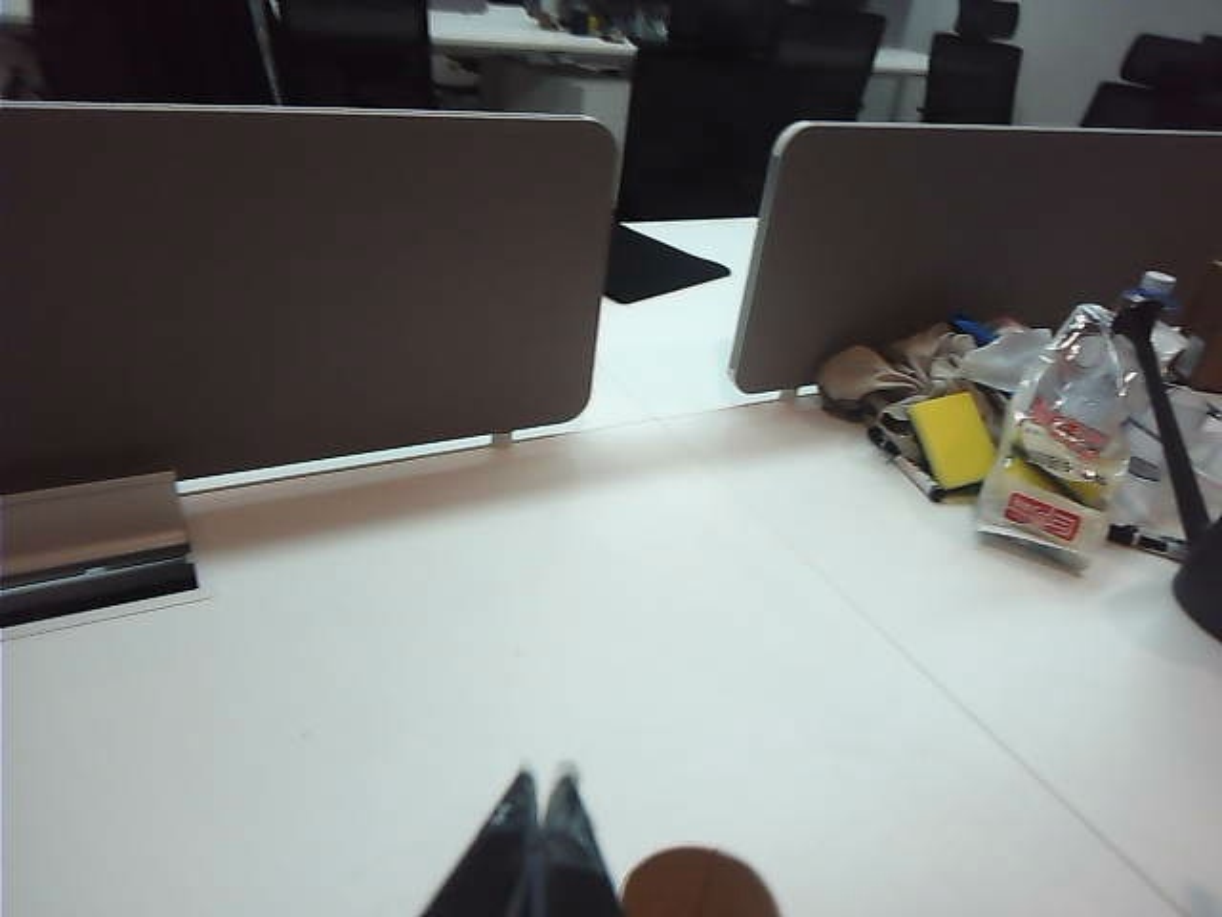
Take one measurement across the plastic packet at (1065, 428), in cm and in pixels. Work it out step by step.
Real span ≈ 13.0 cm
Edge pixels: (1008, 409), (1128, 449)
Span in pixels = sqrt((1128 - 1008)^2 + (449 - 409)^2) = 126 px
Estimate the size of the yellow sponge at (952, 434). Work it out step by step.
Real span ≈ 10.3 cm
Edge pixels: (938, 397), (971, 482)
Span in pixels = sqrt((971 - 938)^2 + (482 - 397)^2) = 91 px
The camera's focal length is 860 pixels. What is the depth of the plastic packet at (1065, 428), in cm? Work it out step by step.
Distance from the camera = focal length * real span / span in pixels = 860 * 13.0 / 126 = 88.7 cm
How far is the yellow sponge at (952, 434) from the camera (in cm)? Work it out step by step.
Distance from the camera = focal length * real span / span in pixels = 860 * 10.3 / 91 = 97.3 cm
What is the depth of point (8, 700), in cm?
59.2
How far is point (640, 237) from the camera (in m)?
1.638
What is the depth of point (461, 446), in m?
0.942
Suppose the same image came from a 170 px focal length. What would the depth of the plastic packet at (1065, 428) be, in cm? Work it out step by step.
Distance from the camera = focal length * real span / span in pixels = 170 * 13.0 / 126 = 17.5 cm
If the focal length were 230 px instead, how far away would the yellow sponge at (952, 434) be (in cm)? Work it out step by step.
Distance from the camera = focal length * real span / span in pixels = 230 * 10.3 / 91 = 26.0 cm
